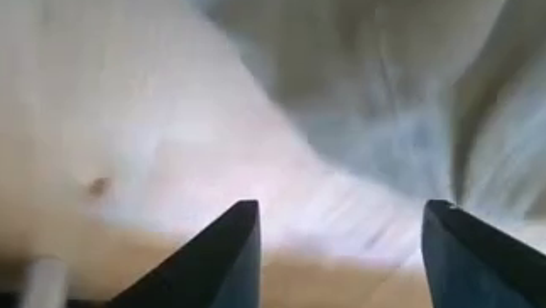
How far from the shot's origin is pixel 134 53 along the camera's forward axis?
118mm

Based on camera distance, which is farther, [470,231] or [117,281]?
[117,281]

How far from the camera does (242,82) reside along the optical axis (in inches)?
5.01

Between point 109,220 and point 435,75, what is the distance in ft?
0.316

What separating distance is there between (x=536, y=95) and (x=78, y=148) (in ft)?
0.371

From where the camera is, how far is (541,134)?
0.143 m

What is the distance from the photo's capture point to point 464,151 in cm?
14.3

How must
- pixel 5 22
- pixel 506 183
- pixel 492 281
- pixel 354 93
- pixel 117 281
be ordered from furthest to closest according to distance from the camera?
pixel 117 281, pixel 506 183, pixel 354 93, pixel 5 22, pixel 492 281

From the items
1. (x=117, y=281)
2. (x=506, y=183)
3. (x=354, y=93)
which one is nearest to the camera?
(x=354, y=93)

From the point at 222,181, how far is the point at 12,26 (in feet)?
0.214

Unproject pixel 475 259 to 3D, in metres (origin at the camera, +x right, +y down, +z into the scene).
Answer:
(0.030, 0.015, 0.080)

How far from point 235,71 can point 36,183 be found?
61 mm

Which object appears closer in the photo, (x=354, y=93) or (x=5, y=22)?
(x=5, y=22)

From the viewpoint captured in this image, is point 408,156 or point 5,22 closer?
point 5,22

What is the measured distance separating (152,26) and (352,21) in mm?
43

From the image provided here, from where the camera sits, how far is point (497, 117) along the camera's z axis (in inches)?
5.40

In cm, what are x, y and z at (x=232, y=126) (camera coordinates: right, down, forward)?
(-1.0, -0.7, 13.7)

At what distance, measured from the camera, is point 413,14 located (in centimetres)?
11.8

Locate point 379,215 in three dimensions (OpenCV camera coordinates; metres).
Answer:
(0.033, 0.019, 0.170)

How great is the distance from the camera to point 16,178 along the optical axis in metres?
0.140

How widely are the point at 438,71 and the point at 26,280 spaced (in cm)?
13.2

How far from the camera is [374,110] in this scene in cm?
13.6

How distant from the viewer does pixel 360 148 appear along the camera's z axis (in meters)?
0.146
